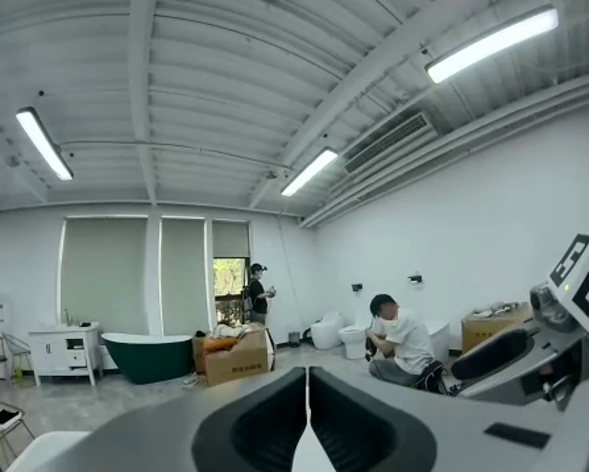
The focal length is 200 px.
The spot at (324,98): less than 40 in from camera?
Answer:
No.
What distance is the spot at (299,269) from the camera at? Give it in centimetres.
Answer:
About 397.7 cm.
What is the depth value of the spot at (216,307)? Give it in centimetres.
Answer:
About 322.5 cm.
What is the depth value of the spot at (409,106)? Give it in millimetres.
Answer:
About 1647 mm.
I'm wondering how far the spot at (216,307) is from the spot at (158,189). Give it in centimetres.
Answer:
About 219.7 cm.
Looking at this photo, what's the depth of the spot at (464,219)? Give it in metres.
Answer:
About 1.943 m.
